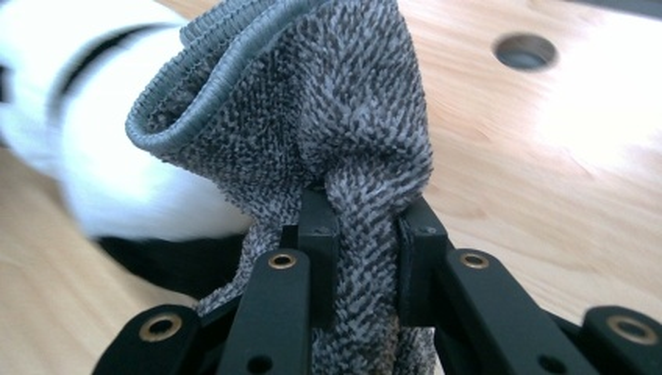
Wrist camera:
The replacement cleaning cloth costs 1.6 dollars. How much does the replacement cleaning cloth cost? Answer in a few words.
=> 1.6 dollars
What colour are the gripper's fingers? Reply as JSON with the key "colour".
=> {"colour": "black"}
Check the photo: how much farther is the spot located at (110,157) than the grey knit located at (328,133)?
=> around 6.8 centimeters
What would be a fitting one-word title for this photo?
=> Grasp
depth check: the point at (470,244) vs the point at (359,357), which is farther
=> the point at (470,244)
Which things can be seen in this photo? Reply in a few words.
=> cloth, black gripper, white and black object, wooden surface
